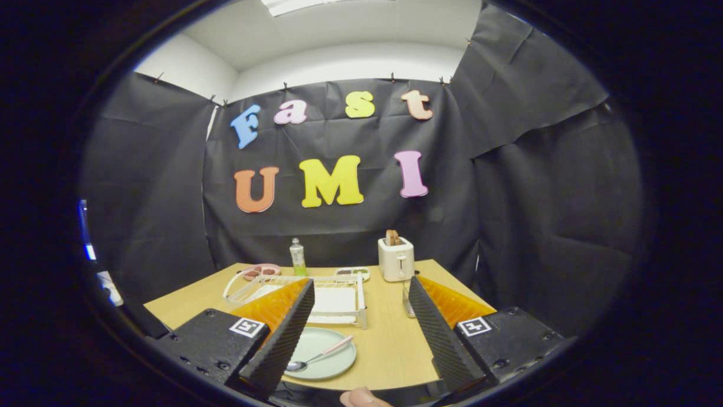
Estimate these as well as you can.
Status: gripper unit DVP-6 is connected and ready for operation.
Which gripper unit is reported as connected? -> The gripper unit reported as connected is DVP-6.
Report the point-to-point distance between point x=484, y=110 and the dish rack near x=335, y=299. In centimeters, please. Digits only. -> 122.6
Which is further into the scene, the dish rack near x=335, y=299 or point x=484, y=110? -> point x=484, y=110
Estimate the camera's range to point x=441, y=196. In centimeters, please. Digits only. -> 104.8
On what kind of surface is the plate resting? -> The plate is resting on a light wooden table.
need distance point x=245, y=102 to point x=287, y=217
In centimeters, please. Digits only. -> 104.4
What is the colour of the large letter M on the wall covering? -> The large letter M is yellow.
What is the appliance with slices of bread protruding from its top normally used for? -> It is normally used for toasting bread.
